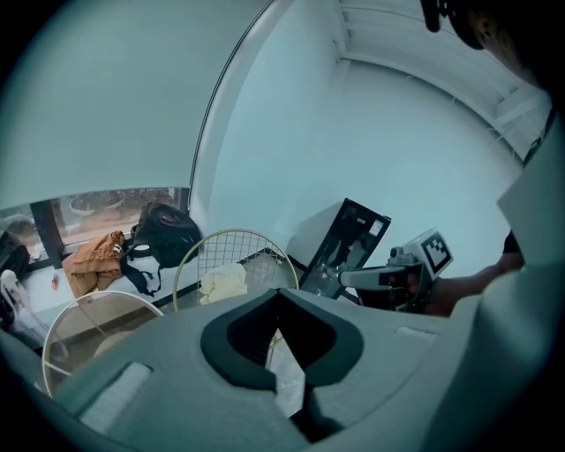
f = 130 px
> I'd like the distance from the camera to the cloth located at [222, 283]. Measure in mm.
557 mm
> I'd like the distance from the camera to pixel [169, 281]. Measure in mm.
680 mm
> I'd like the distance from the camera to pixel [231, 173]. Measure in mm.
740 mm
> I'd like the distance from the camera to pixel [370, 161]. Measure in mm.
1151 mm
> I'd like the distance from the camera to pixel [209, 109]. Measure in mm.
588 mm
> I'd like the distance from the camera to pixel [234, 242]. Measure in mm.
1090 mm
